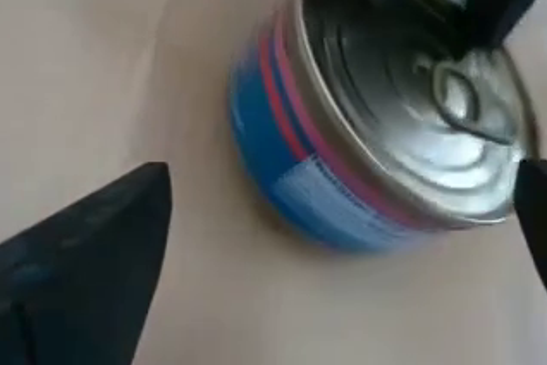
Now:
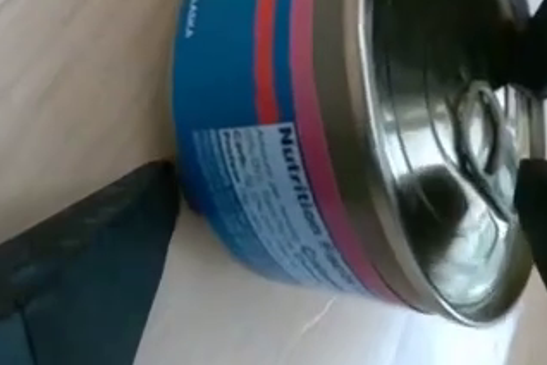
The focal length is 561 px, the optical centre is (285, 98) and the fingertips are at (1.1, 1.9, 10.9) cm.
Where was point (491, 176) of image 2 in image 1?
[478, 123]
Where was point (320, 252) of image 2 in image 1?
[376, 221]
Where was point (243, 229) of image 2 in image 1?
[328, 229]
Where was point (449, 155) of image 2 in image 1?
[438, 124]
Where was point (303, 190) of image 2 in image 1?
[343, 189]
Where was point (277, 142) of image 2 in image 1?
[314, 167]
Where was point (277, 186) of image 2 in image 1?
[330, 194]
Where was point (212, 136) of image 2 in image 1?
[282, 182]
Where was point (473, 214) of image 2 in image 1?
[475, 151]
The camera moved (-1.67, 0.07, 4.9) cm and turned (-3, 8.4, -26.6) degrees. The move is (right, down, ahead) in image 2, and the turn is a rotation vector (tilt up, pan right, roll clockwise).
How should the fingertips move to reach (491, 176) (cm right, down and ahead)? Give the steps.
In image 1: (478, 123)
Lens distortion: small
Without the rotation = (478, 123) rotated by (3, -8.4, 26.6) degrees = (369, 156)
Disparity in x = 369 - 491 = -122 px
Pixels from centre = 369 - 285 = 84 px
Depth = (focal length * move right - pixels from centre * move ahead) / disparity = (561 * (-1.67) - 84 * 4.9) / (-122) = (-936.87 - 411.6) / (-122) = -1348.47 / (-122) = 11.1 cm
Right of the camera = (x - centre x) * depth / focal length = (491 - 285) * 11.1 / 561 = 4.1 cm
Down from the camera = (y - centre y) * depth / focal length = (176 - 98) * 11.1 / 561 = 1.5 cm
From the fingertips = (right, down, depth) - fingertips = (4.1, 1.5, 11.1) - (1.1, 1.9, 10.9) = (3.0, -0.4, 0.2) cm
Is that point where the fingertips would close? maybe
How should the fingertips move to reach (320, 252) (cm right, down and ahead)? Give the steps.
In image 1: (376, 221)
Lens distortion: small
Without the rotation = (376, 221) rotated by (3, -8.4, 26.6) degrees = (239, 199)
Disparity in x = 239 - 320 = -81 px
Pixels from centre = 239 - 285 = -46 px
Depth = (focal length * move right - pixels from centre * move ahead) / disparity = (561 * (-1.67) - (-46) * 4.9) / (-81) = (-936.87 - (-225.4)) / (-81) = -711.47 / (-81) = 8.8 cm
Right of the camera = (x - centre x) * depth / focal length = (320 - 285) * 8.8 / 561 = 0.5 cm
Down from the camera = (y - centre y) * depth / focal length = (252 - 98) * 8.8 / 561 = 2.4 cm
From the fingertips = (right, down, depth) - fingertips = (0.5, 2.4, 8.8) - (1.1, 1.9, 10.9) = (-0.6, 0.5, -2.1) cm
Is that point where the fingertips would close? yes
